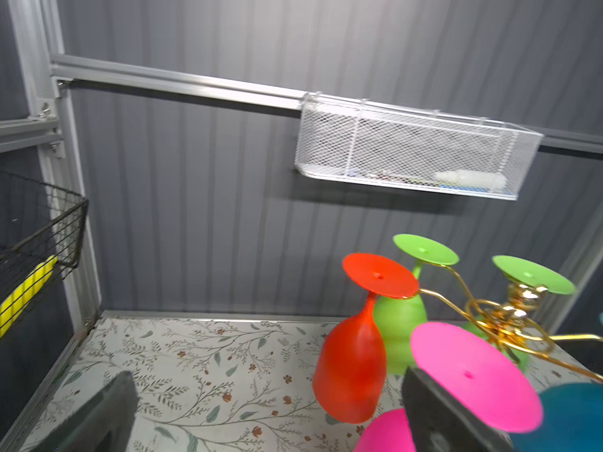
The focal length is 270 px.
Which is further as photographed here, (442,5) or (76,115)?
(442,5)

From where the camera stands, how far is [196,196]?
541 millimetres

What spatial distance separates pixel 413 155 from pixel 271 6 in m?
0.330

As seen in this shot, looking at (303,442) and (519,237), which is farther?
(519,237)

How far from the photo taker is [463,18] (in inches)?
20.36

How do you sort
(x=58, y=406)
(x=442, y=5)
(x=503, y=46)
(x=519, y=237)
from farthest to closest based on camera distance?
(x=519, y=237)
(x=503, y=46)
(x=442, y=5)
(x=58, y=406)

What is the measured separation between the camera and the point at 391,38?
506 millimetres

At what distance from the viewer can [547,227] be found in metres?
0.748

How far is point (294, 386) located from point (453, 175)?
460 millimetres

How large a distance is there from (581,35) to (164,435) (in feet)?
3.179

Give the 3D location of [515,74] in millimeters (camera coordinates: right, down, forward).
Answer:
(404, -270, 578)

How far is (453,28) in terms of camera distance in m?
0.520

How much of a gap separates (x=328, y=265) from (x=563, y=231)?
1.956ft

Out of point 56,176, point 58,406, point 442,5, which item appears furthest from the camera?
point 442,5

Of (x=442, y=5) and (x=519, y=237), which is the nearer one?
(x=442, y=5)

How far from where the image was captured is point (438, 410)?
3.19 inches

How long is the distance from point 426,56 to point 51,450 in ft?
2.121

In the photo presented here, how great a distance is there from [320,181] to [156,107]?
341mm

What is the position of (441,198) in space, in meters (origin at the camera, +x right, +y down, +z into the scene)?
(0.310, -0.057, 0.657)

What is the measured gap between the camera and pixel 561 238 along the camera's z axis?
2.524 feet

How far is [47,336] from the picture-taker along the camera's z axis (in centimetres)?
46.1

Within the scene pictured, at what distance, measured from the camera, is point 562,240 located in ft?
2.538

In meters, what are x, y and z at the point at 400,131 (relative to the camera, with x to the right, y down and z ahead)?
(0.151, -0.136, 0.448)
